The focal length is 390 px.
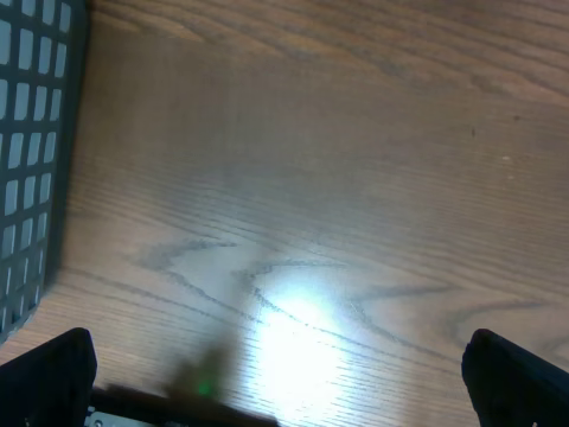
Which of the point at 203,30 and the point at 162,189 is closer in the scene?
the point at 203,30

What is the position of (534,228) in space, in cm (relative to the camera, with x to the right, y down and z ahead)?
(23.2, 1.4, 36.0)

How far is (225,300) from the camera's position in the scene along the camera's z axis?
396 millimetres

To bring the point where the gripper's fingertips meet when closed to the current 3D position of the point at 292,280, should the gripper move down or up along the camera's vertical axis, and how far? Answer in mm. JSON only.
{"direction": "down", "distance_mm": 33}

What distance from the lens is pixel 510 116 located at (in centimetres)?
34.3

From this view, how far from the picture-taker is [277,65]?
0.35 meters

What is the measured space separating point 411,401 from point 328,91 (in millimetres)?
324

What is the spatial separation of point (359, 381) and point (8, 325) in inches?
13.30

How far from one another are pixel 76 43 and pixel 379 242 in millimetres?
331

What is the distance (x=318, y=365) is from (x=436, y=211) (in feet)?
0.65

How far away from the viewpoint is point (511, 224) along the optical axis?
361 millimetres

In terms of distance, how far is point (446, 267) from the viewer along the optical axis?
14.67 inches

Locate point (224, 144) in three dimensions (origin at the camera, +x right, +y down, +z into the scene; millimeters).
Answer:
(-57, -66, 366)

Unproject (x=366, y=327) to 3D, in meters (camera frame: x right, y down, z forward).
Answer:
(0.083, 0.116, 0.390)

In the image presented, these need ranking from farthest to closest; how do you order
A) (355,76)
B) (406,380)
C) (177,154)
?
(406,380) > (177,154) > (355,76)

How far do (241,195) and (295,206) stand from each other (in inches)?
2.13

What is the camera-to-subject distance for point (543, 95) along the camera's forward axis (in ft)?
1.11

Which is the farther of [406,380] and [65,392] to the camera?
[406,380]

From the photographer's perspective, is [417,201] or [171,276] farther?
[171,276]

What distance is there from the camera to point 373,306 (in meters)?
0.39

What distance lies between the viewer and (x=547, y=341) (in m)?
0.38

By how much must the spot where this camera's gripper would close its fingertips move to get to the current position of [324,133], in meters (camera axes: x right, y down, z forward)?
(0.039, -0.108, 0.263)

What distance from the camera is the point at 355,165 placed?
361 mm

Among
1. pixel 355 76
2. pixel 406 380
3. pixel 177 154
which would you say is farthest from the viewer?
pixel 406 380

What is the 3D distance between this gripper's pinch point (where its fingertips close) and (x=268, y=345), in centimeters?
32.4

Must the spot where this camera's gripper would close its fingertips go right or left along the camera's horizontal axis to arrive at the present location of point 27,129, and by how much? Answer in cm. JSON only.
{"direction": "left", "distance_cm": 19.5}

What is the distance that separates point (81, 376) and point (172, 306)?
0.33m
